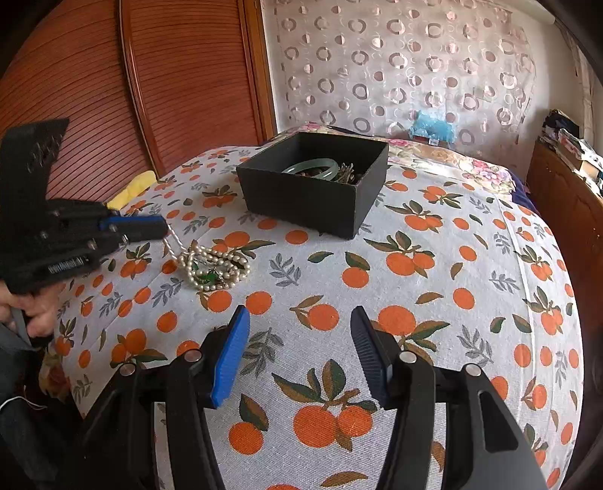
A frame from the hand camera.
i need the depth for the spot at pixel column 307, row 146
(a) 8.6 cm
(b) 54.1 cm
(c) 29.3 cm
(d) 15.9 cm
c

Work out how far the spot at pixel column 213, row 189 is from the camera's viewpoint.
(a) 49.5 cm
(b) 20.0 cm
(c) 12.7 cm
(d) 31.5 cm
d

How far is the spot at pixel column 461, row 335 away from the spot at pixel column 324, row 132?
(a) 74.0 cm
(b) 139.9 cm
b

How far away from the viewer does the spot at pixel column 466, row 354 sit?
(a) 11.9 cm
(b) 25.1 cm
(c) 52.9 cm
a

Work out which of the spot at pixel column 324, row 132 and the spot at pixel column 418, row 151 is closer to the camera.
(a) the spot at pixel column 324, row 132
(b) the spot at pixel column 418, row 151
b

